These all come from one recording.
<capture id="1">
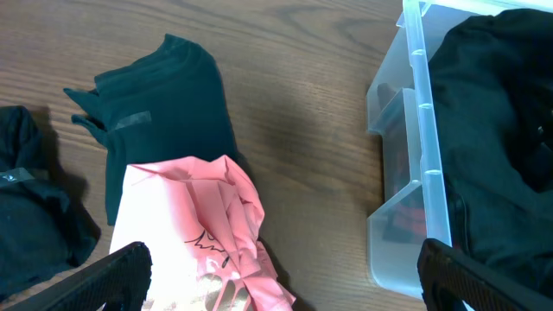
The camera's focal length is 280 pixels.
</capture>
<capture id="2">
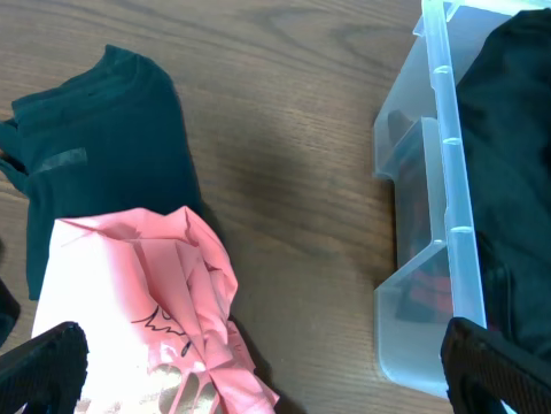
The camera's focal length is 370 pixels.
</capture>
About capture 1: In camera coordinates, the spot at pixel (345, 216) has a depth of 296 millimetres.
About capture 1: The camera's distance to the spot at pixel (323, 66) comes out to 372 millimetres.
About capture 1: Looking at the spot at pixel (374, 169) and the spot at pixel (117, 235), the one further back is the spot at pixel (374, 169).
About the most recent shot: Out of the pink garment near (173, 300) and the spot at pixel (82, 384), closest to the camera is the spot at pixel (82, 384).
